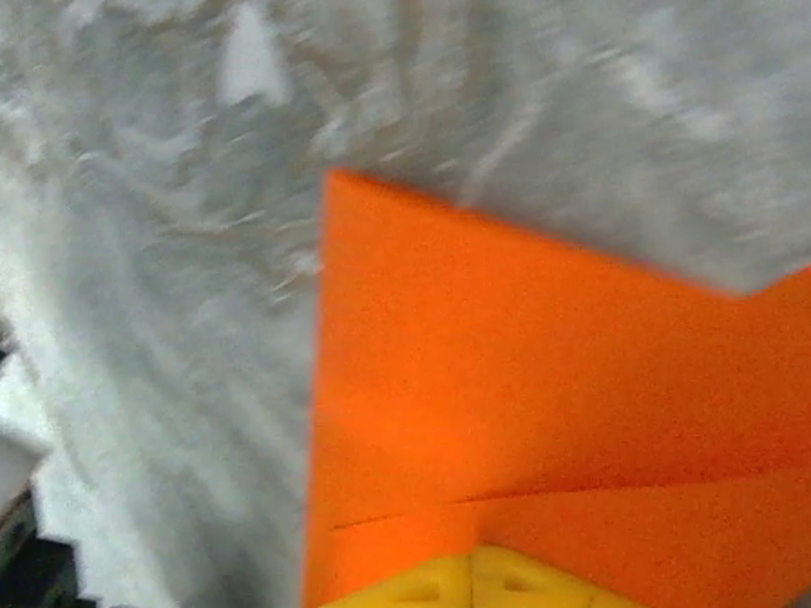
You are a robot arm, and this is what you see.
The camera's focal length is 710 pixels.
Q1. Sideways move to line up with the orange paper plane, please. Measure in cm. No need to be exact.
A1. 2cm right

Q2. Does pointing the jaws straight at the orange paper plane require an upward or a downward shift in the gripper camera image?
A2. up

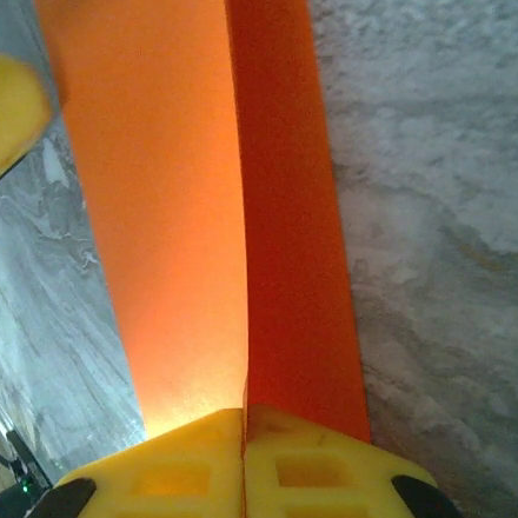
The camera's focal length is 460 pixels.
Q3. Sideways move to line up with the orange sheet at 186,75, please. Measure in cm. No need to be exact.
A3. 1cm left

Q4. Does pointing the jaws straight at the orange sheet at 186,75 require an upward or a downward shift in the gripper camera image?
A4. up

